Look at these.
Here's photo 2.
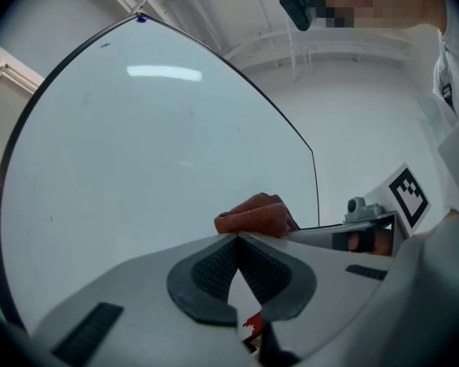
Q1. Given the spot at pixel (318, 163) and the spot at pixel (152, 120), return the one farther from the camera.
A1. The spot at pixel (318, 163) is further.

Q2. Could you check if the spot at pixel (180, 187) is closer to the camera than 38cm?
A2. yes

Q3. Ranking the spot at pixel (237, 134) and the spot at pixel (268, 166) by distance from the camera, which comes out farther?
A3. The spot at pixel (268, 166) is deeper.

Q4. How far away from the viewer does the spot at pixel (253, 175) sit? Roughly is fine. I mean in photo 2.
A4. 32cm from the camera.

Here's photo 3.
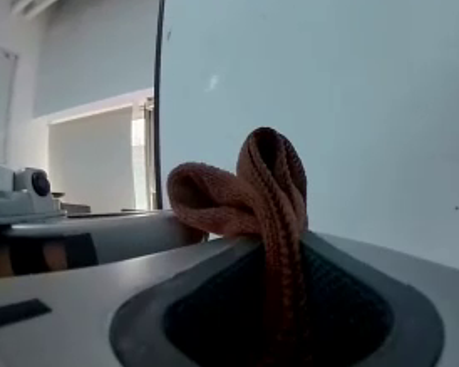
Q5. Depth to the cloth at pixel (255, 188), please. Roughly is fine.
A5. Looks like 11cm.

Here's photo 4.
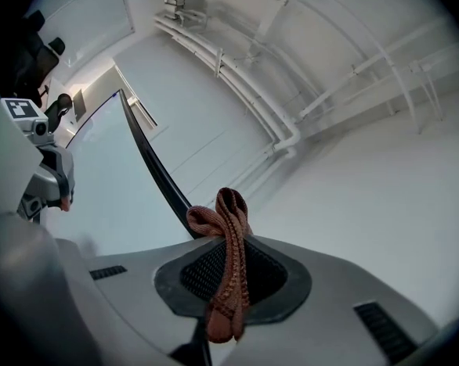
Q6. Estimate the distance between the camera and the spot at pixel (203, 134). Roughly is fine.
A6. Somewhere near 136cm.

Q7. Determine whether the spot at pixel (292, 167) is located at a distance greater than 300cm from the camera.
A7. no

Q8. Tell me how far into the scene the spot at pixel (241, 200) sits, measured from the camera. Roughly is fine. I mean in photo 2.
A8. Around 29cm.

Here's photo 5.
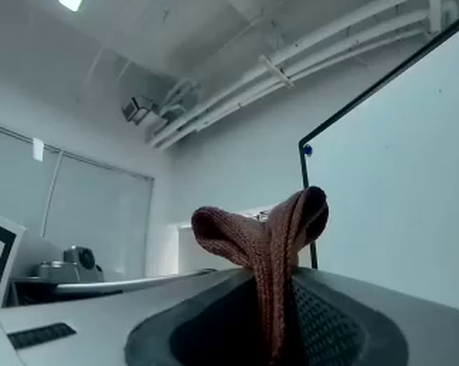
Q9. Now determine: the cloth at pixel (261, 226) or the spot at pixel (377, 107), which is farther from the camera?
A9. The spot at pixel (377, 107).

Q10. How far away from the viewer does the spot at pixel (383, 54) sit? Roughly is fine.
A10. Estimated at 125cm.

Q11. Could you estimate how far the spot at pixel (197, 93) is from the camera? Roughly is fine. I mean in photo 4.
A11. It's 135cm away.

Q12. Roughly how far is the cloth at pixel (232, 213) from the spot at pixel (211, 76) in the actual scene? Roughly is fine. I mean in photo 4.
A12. Straight line: 208cm.

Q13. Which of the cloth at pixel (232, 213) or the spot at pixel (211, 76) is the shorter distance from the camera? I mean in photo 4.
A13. The cloth at pixel (232, 213) is closer.

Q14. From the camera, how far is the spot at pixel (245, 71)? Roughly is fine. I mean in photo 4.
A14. The depth is 99cm.

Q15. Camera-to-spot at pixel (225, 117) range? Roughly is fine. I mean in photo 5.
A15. Looks like 258cm.

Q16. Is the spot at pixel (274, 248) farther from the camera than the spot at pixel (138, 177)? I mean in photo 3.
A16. no

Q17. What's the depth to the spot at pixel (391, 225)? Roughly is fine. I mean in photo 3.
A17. Roughly 19cm from the viewpoint.

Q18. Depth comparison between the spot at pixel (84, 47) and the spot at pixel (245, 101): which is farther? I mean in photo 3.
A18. The spot at pixel (84, 47) is more distant.

